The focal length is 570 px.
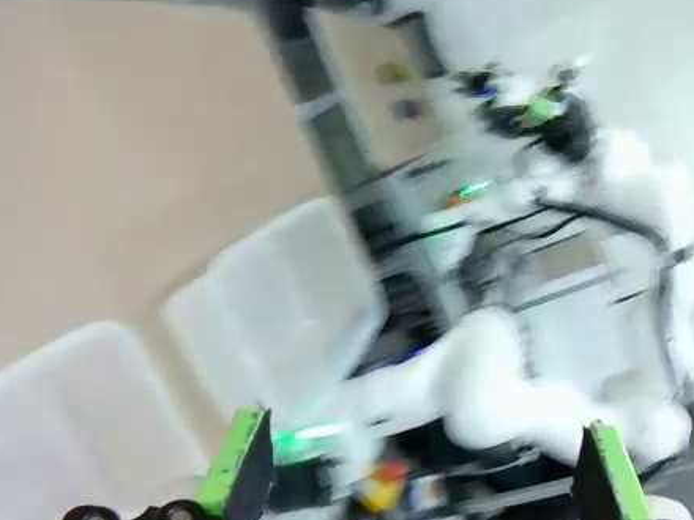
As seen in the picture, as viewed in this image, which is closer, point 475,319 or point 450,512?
point 475,319

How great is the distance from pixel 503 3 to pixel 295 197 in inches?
92.27

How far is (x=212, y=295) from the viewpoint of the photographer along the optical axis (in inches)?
27.58

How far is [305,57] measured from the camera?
1.981 meters

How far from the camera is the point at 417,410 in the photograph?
90.0cm

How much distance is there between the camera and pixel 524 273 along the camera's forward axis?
219.2 cm

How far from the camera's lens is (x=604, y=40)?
2636mm

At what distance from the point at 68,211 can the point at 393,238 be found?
60.25 inches

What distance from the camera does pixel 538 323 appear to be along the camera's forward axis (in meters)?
1.927

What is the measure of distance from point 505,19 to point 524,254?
1.362 m

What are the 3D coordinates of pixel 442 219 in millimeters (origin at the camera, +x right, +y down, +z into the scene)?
(329, -141, 1959)

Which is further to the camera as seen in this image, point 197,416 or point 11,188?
point 197,416

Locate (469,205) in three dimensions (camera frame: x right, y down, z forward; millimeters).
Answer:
(423, -192, 1953)

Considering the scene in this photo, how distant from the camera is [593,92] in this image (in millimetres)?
2745

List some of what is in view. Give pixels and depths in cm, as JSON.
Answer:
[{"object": "baskets", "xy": [278, 297], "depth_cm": 82.7}]

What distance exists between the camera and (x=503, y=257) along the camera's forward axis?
2254 millimetres

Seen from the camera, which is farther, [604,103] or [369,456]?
[604,103]

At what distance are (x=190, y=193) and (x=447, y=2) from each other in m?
2.563
